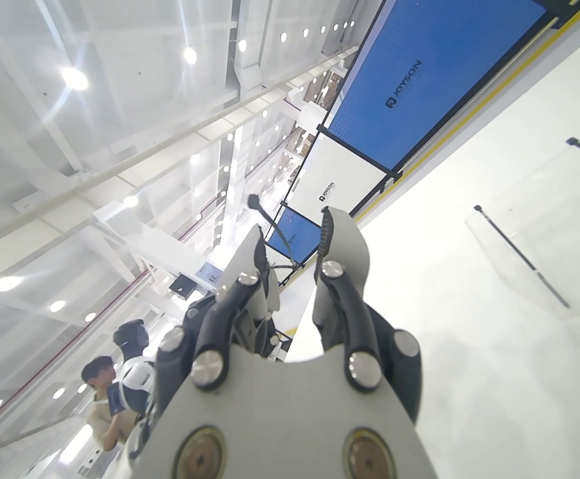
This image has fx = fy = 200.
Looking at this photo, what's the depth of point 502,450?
I'd estimate 12.6cm.
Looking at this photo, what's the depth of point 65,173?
I'd estimate 313.6cm.
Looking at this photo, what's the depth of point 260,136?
I'd estimate 619.0cm.
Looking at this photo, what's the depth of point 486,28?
I'd estimate 145.0cm.
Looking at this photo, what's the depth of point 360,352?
I'd estimate 6.1cm.
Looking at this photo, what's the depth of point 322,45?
I'd estimate 632.4cm.
